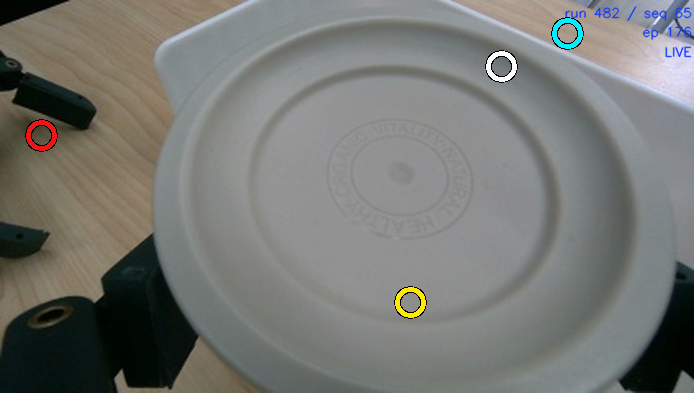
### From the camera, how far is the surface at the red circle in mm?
Roughly 246 millimetres

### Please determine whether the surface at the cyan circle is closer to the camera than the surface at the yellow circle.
No

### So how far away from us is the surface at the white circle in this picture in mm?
Roughly 88 millimetres

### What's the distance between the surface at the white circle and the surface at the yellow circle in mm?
Roughly 63 millimetres

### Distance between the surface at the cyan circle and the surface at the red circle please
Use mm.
Roughly 442 millimetres

